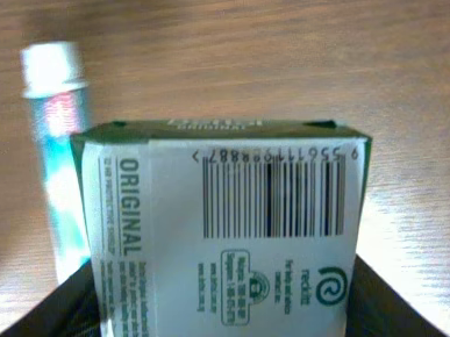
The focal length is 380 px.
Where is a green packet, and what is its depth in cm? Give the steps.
Position in the image: (223, 196)
Opposite edges: (86, 228), (358, 228)
Size in pixels = 358 - 86 = 272 px
Physical size ≈ 5.0 cm
Depth = focal length * physical size / size in pixels = 380 * 5.0 / 272 = 7.0 cm
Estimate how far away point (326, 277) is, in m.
0.070
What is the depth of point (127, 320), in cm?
7.2
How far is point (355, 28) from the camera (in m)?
0.187
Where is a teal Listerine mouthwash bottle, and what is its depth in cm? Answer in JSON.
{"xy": [56, 92], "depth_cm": 18.3}
